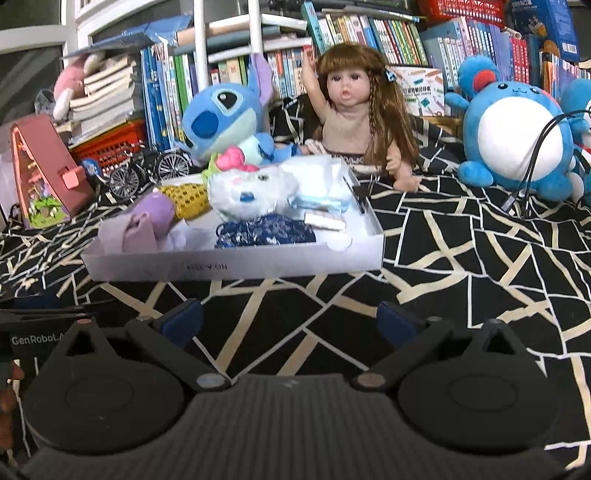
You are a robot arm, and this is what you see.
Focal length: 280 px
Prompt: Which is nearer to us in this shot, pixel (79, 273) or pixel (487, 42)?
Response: pixel (79, 273)

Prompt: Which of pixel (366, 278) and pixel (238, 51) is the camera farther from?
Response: pixel (238, 51)

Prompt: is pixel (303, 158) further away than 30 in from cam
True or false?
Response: false

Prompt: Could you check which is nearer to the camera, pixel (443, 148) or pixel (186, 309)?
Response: pixel (186, 309)

